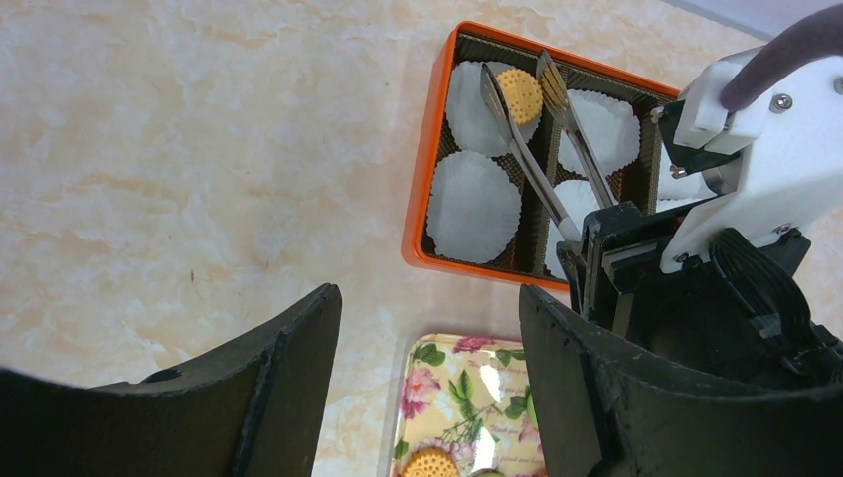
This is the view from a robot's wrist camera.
Q: how far are the fingertips from the orange cookie @ (519, 84)?
(A) 287 millimetres (B) 573 millimetres
Answer: A
Q: how far are the fingertips from the orange box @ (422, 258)?
(A) 174 millimetres (B) 331 millimetres
Answer: A
Q: how far are the fingertips from the floral tray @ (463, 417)?
(A) 257 millimetres (B) 80 millimetres (C) 143 millimetres
Answer: A
